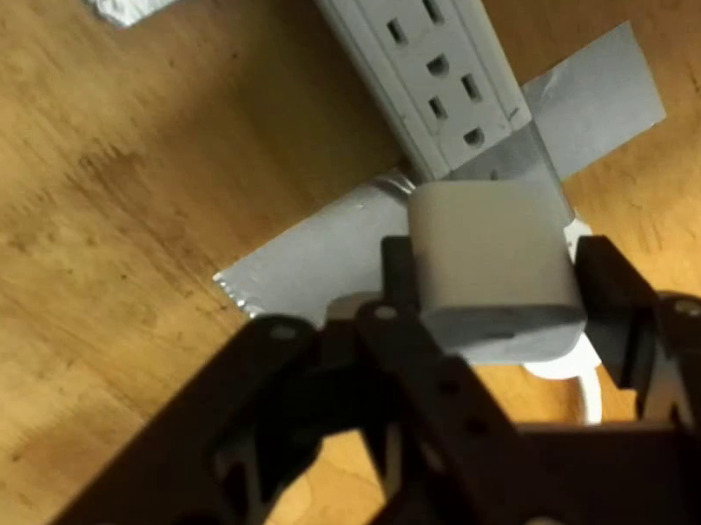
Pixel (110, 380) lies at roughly 288 millimetres from the camera.
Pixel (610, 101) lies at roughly 251 millimetres from the camera.
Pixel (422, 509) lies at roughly 81 millimetres from the camera.
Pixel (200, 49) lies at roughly 220 millimetres from the camera.
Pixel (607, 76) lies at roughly 246 millimetres from the camera.
